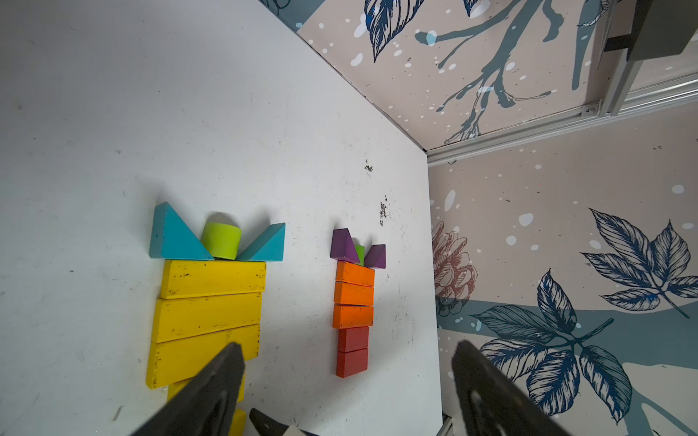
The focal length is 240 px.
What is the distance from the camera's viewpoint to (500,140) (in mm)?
700

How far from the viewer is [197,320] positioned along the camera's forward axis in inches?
8.34

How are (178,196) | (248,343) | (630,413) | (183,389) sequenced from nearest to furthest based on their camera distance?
(183,389)
(178,196)
(248,343)
(630,413)

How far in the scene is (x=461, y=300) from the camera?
711mm

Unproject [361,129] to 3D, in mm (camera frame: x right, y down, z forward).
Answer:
(28, -156, 488)

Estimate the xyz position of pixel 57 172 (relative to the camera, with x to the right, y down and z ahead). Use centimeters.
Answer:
(-19.9, -2.6, 16.8)

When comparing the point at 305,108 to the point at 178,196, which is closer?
the point at 178,196

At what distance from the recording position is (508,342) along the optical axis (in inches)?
24.49

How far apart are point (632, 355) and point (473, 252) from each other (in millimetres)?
337

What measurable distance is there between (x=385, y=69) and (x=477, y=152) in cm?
42.0

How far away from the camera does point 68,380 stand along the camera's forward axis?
0.162 meters

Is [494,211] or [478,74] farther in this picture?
[494,211]

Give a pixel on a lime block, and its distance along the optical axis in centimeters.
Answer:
(222, 240), 23.4 centimeters

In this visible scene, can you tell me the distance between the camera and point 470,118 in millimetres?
653

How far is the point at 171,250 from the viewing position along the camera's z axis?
190mm

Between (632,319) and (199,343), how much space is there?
2.474ft

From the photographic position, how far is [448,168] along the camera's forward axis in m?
0.799

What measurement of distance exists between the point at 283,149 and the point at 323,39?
0.729ft
